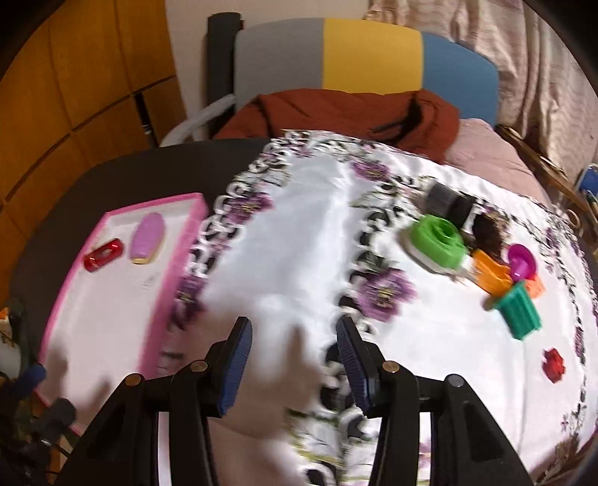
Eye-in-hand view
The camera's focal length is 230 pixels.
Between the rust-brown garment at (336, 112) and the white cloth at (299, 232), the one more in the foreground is the white cloth.
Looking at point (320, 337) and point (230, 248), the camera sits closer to point (320, 337).
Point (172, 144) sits 21.1 in from the camera.
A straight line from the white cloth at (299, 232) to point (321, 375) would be 5.8 in long.
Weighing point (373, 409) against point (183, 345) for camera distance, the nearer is point (373, 409).
